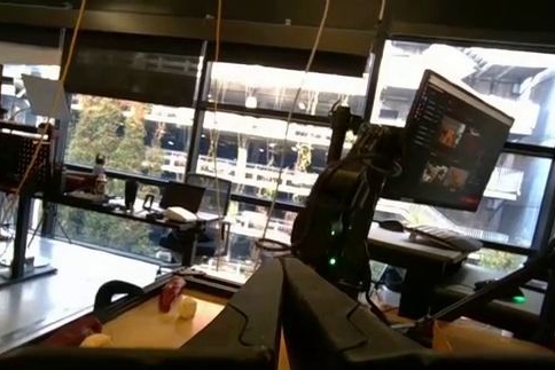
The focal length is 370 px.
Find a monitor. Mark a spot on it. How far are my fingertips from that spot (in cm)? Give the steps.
Where the fingertips would meet: pixel (283, 274), depth ≈ 11.0 cm
Monitor: pixel (458, 127), depth ≈ 109.6 cm
Forward = object depth - fingertip depth = 109.6 - 11.0 = 98.6 cm
Right of the fingertips ≈ 61.2 cm
Down from the fingertips ≈ -26.4 cm
Straight-line distance = sqrt(forward^2 + right^2 + down^2) = sqrt(98.6^2 + 61.2^2 + (-26.4)^2) = 119.0 cm
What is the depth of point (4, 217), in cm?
358.4
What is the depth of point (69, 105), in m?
3.589
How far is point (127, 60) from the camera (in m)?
3.465
